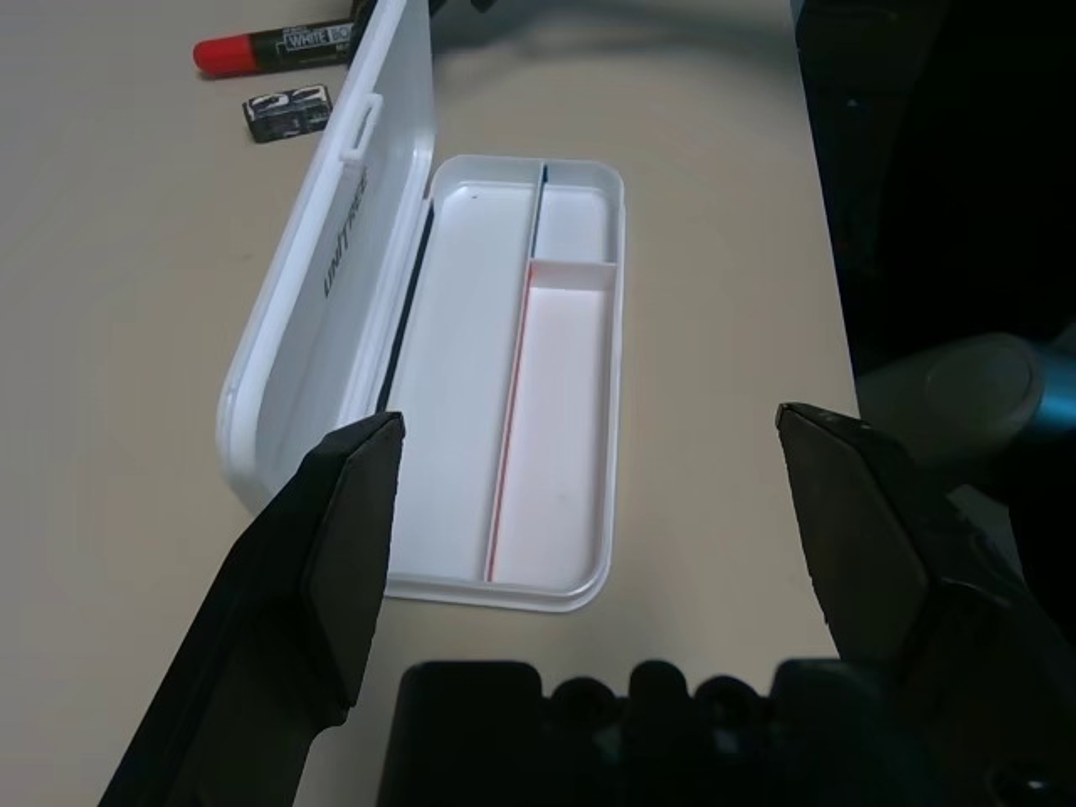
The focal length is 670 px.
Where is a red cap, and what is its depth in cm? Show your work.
Position in the image: (222, 58)
Endpoints: (196, 61), (252, 52)
Span in pixels = √((252 − 196)² + (61 − 52)²) = 57 px
True span ≈ 3.0 cm
Distance = focal length × true span ÷ span in pixels = 670 × 3.0 ÷ 57 = 35.3 cm
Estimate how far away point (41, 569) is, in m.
0.215
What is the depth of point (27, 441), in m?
0.239
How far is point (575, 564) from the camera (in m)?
0.217
